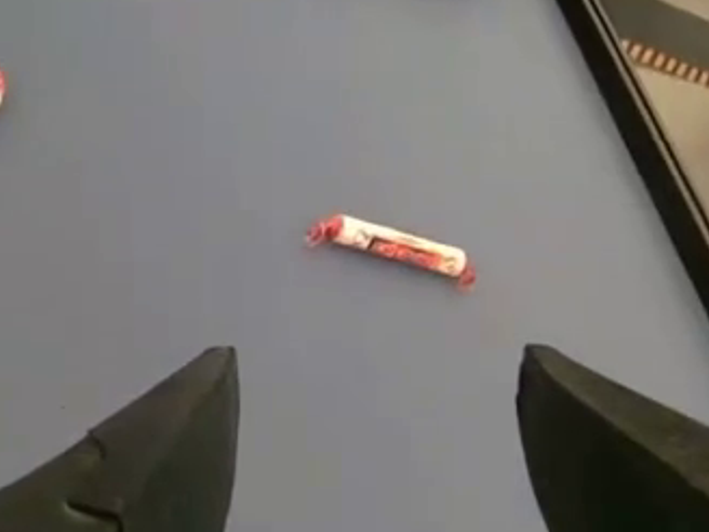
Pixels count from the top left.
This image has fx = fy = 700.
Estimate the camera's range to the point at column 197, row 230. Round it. It's 0.27 meters away.
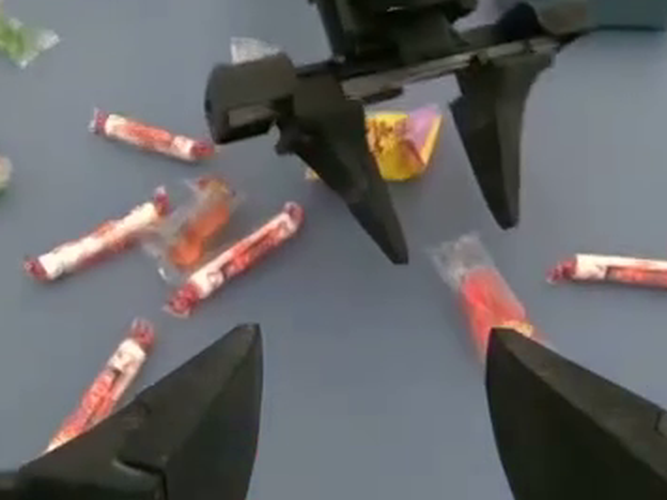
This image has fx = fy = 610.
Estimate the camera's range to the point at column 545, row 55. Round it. It's 0.27 meters away.
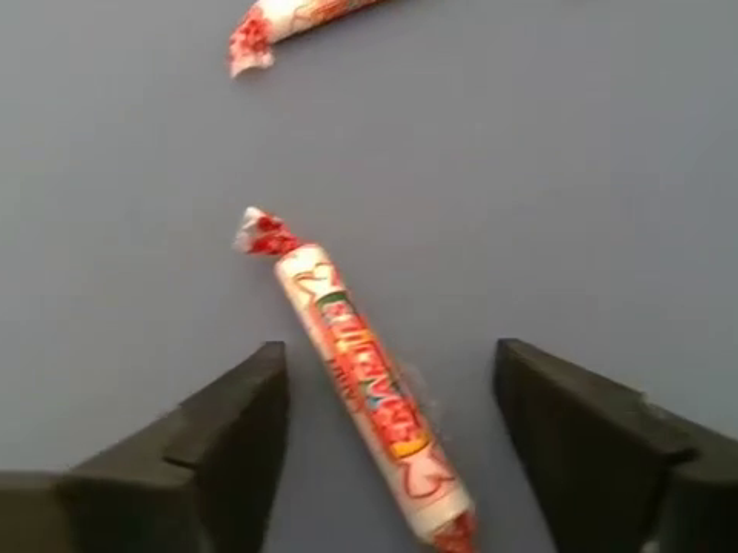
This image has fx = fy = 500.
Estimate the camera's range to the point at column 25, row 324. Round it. It's 0.11 meters away.
